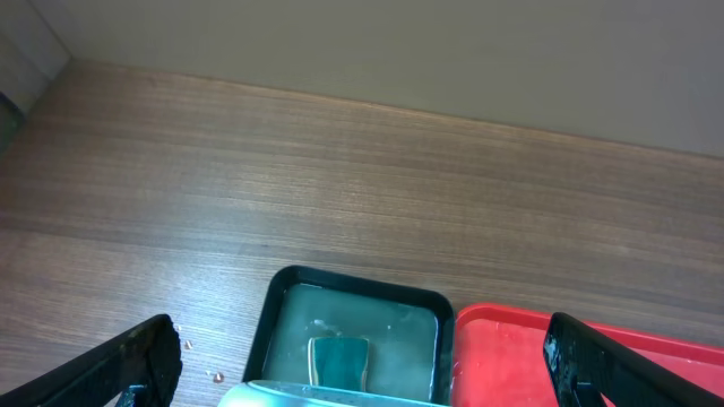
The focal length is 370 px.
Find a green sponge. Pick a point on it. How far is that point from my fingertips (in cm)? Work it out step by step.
Where the fingertips would meet: at (358, 334), depth ≈ 9.5 cm
Green sponge: at (337, 354), depth ≈ 34.8 cm
Ahead = object depth - fingertip depth = 34.8 - 9.5 = 25.3 cm
Right of the fingertips ≈ -2.2 cm
Down from the fingertips ≈ 10.9 cm
Total distance = sqrt(ahead^2 + right^2 + down^2) = sqrt(25.3^2 + (-2.2)^2 + 10.9^2) = 27.6 cm
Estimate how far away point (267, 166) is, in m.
0.484
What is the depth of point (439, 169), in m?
0.490
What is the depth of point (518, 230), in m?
0.452
